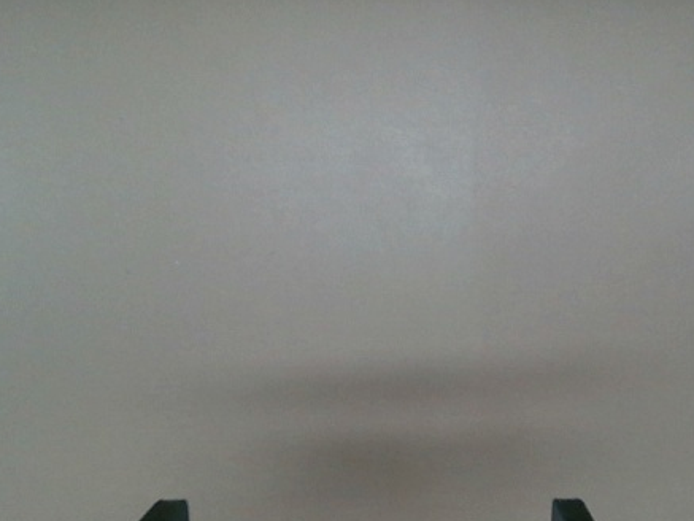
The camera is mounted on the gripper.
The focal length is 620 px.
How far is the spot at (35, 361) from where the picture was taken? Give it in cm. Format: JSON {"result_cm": 57.8}
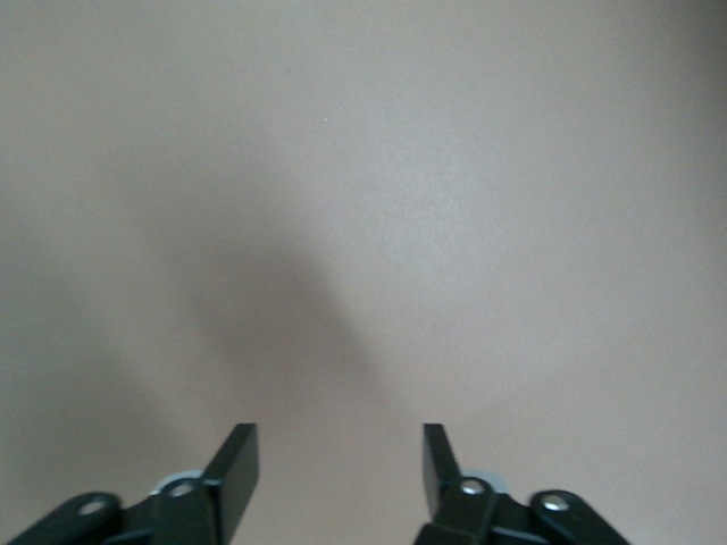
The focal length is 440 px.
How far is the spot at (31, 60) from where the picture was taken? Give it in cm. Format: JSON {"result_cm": 28.4}
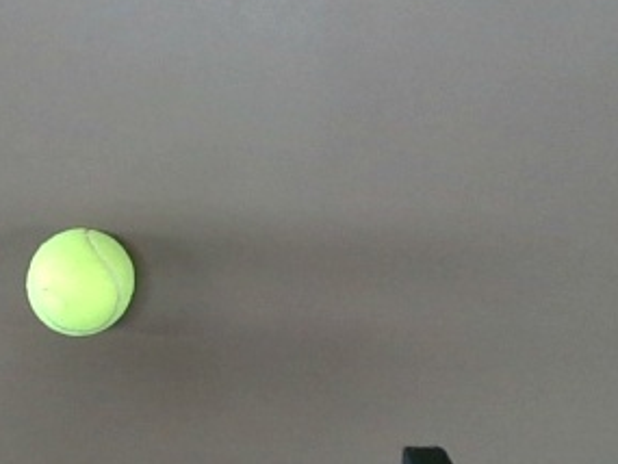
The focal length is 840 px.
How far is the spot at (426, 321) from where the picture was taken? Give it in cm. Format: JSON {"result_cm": 56.6}
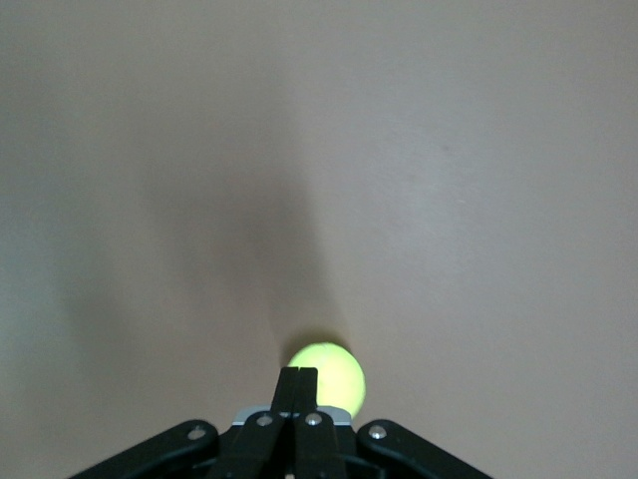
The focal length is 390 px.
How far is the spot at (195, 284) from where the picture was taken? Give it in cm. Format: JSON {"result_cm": 32.5}
